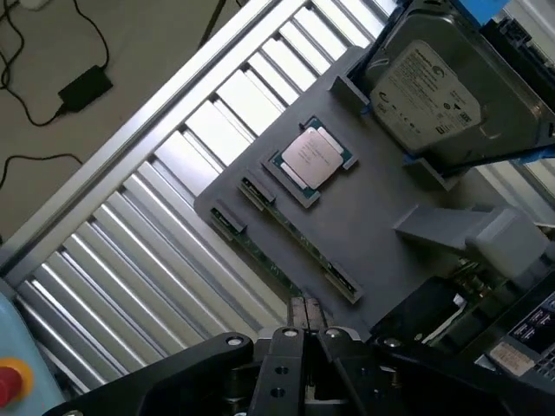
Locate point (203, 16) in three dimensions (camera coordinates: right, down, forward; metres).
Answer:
(-0.252, -0.673, 1.160)

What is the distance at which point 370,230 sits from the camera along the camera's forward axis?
0.307m

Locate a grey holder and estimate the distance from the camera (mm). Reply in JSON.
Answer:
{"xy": [374, 217], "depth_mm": 307}

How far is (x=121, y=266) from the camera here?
0.317m

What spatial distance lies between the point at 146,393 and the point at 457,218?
20.8cm

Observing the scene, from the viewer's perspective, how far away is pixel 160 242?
31.7 cm

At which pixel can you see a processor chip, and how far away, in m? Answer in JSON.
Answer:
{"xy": [311, 159], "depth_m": 0.290}

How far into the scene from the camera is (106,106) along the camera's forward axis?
118.6 centimetres

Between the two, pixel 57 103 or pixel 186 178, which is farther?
pixel 57 103

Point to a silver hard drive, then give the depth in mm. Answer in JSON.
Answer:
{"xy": [434, 86], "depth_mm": 200}

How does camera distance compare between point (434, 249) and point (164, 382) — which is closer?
point (164, 382)

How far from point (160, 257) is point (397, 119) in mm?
239

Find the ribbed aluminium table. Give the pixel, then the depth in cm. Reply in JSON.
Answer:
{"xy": [156, 252], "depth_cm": 31.7}

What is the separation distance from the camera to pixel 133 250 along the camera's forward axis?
0.317 meters

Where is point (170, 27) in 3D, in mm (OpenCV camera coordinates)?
(-367, -638, 1167)

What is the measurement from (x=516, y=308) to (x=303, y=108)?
0.259 m

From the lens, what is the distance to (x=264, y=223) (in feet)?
1.009

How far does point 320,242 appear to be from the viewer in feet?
1.009

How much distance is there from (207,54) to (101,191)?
159 mm

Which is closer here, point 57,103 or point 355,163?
point 355,163

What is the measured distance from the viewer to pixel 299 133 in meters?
0.305
